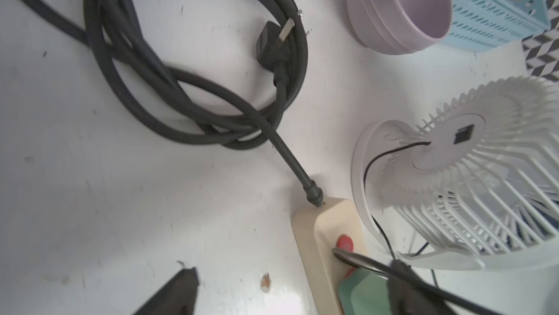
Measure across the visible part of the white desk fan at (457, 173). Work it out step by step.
Actual size: about 13.5 cm
Opposite edges: (457, 100), (457, 269)
Size in pixels = 269 - 100 = 169 px
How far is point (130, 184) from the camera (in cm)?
13.3
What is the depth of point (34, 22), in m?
0.12
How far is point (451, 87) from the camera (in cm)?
36.3
